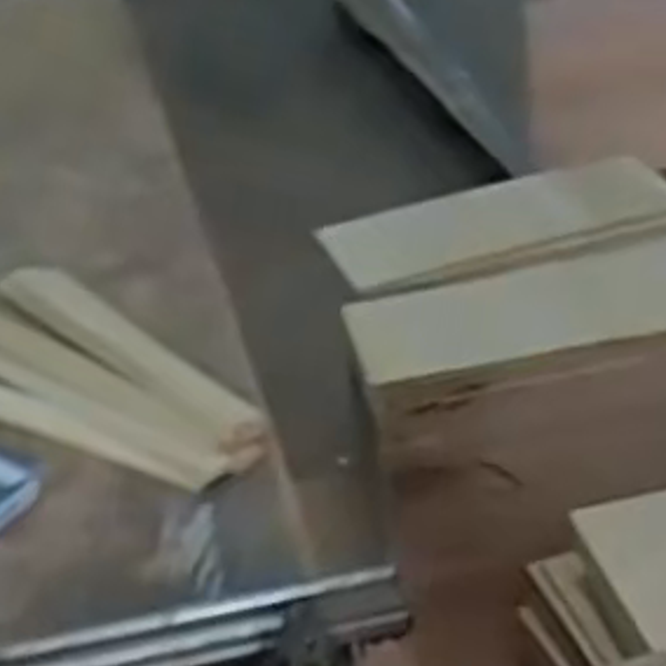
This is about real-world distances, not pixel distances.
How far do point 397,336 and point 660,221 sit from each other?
8.87 inches

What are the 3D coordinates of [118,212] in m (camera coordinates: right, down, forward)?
(-0.169, -0.095, 1.031)

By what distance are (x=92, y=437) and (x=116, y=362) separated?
2.77 inches

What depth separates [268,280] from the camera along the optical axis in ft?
7.044

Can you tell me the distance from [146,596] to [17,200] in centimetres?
48.3

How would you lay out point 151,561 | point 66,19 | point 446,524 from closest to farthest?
point 151,561, point 446,524, point 66,19

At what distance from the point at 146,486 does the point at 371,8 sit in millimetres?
2243

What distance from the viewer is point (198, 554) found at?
0.687 meters

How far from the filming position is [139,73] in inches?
48.45

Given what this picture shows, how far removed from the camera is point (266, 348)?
200.6cm

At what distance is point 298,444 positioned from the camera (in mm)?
1984

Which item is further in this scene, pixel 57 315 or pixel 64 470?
pixel 57 315

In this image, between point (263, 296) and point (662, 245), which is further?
point (263, 296)

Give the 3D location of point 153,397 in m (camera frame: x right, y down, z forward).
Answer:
(-0.108, 0.039, 0.795)

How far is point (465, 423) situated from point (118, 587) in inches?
12.22

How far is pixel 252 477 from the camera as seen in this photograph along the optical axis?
74.5 cm

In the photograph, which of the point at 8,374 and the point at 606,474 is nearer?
the point at 8,374

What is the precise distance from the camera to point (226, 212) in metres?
2.097

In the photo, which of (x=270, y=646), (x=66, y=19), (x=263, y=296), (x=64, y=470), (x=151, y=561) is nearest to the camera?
(x=270, y=646)

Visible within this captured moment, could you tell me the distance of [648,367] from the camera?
916 millimetres

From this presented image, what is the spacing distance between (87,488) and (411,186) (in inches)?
56.18

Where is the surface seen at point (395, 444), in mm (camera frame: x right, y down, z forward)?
(43, 77, 916)

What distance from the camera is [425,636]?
0.993 m
